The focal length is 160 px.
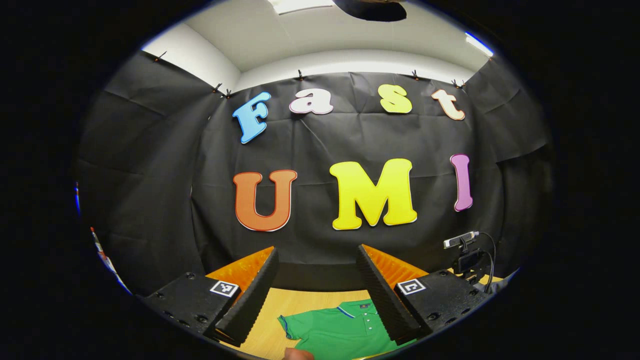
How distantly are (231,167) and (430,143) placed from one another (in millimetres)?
968

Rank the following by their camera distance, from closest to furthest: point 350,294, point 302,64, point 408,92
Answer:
point 350,294 < point 408,92 < point 302,64

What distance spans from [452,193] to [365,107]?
619 millimetres

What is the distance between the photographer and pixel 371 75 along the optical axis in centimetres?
74.0

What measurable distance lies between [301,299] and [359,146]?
77.0cm

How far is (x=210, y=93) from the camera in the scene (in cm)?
81.9

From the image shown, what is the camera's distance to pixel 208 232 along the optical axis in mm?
623

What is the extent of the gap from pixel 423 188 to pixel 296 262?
60.6 centimetres

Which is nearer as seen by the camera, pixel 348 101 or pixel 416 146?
pixel 416 146

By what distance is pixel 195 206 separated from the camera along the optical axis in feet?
2.096

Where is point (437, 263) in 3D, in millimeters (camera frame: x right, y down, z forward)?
(504, 399, 453)

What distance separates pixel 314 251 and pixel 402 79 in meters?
1.149

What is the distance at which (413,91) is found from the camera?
669 mm

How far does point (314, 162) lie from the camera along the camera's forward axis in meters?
0.672

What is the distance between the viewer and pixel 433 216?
1.624 ft

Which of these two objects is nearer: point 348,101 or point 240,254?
point 240,254

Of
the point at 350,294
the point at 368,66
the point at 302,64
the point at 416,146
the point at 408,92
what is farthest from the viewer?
the point at 302,64

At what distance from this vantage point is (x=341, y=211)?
58.3 cm

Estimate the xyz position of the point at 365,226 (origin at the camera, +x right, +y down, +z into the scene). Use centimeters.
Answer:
(17.3, 19.1, 55.4)

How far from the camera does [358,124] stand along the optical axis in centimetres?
69.9

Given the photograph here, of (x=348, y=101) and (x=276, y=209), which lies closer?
(x=276, y=209)

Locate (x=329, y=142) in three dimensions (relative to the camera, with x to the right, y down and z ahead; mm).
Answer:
(47, -191, 689)

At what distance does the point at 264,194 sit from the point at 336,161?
34.4cm
